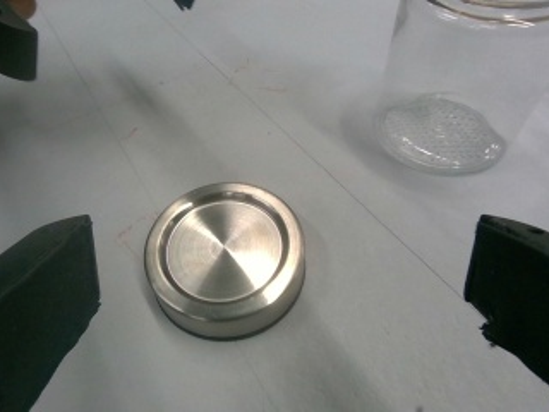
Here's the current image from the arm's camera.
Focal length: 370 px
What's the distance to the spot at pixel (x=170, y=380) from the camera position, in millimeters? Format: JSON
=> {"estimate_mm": 147}
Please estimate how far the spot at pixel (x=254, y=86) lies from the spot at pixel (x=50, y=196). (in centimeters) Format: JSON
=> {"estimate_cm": 15.3}
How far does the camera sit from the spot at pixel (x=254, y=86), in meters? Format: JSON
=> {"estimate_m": 0.266}
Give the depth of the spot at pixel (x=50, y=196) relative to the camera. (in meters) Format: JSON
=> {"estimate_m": 0.207}
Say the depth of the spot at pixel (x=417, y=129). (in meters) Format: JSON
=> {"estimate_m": 0.217}
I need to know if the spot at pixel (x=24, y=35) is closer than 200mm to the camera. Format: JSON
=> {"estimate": true}
